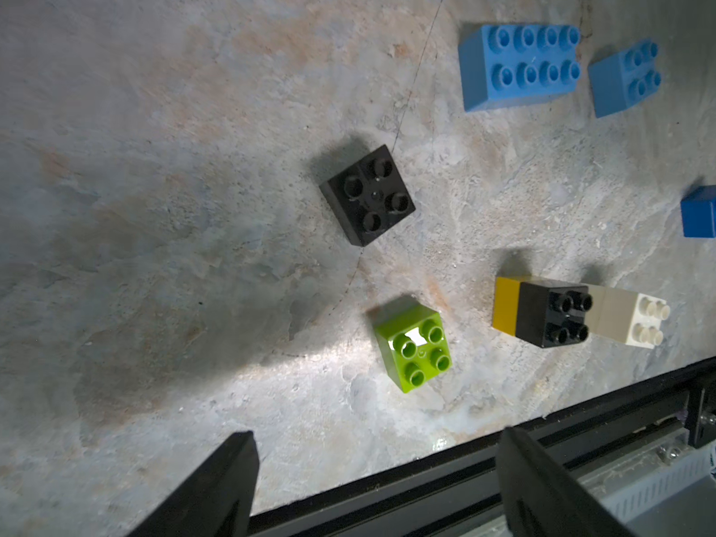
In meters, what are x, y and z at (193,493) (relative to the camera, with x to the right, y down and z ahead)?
(-0.037, 0.048, 0.070)

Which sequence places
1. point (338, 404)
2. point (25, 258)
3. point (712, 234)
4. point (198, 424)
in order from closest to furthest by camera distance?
1. point (25, 258)
2. point (198, 424)
3. point (338, 404)
4. point (712, 234)

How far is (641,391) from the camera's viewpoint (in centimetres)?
25.2

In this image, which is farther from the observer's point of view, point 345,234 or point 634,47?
point 634,47

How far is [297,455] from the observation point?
160 millimetres

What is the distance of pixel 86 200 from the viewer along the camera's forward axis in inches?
4.79

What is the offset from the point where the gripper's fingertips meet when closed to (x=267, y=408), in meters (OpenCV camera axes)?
(-0.051, 0.014, 0.058)

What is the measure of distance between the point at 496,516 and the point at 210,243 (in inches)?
10.05

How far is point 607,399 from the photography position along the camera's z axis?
9.47 inches

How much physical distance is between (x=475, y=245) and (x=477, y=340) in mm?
58

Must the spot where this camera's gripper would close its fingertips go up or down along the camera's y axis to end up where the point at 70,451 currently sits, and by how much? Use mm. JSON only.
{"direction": "down", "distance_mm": 18}

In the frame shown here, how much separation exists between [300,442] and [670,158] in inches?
13.20

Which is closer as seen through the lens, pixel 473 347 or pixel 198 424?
pixel 198 424

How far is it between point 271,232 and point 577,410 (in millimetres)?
263

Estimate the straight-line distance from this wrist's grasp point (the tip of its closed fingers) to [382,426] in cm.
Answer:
8.8

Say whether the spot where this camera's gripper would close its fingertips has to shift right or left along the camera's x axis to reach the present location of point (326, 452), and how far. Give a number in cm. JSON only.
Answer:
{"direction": "left", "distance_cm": 2.3}

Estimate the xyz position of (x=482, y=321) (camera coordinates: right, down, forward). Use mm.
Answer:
(80, 32, 188)

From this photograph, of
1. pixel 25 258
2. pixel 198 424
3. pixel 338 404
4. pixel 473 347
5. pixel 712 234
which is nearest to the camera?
pixel 25 258

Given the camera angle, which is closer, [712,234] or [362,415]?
[362,415]

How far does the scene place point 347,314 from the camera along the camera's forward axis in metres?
0.16

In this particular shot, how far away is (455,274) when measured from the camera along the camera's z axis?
177 mm

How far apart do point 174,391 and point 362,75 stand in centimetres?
16.2

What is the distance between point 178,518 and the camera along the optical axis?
63 millimetres

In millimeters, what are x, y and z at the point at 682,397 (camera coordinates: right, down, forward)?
(323, 119, 275)

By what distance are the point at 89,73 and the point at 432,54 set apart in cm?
14.7

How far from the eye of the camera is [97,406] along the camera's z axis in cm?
13.0

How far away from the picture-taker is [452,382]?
0.612 feet
